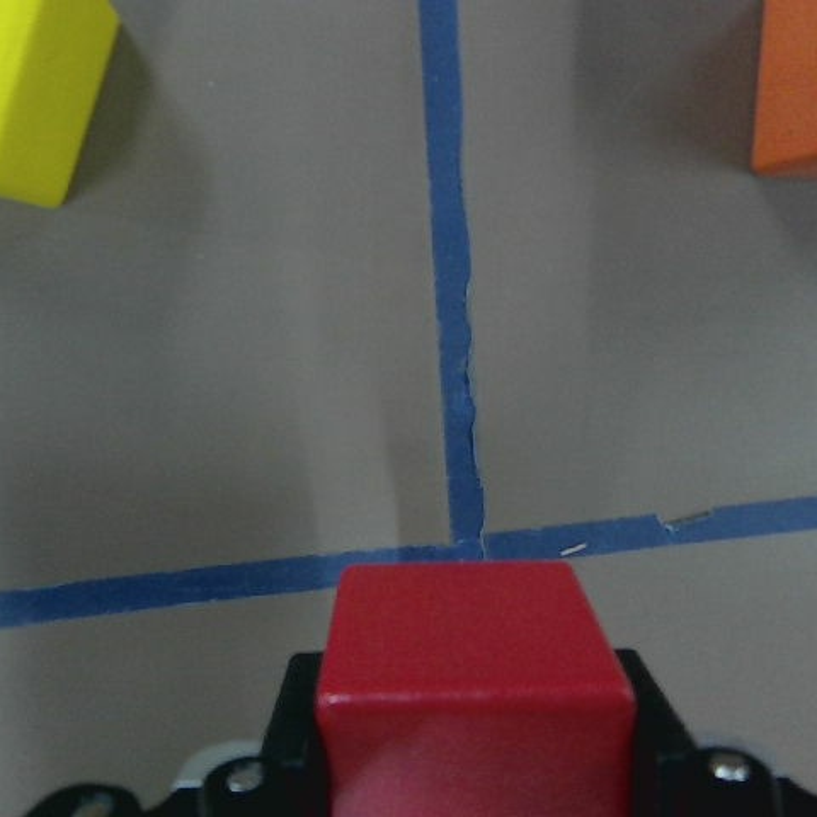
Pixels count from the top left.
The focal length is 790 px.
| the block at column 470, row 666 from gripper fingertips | 1 inch |
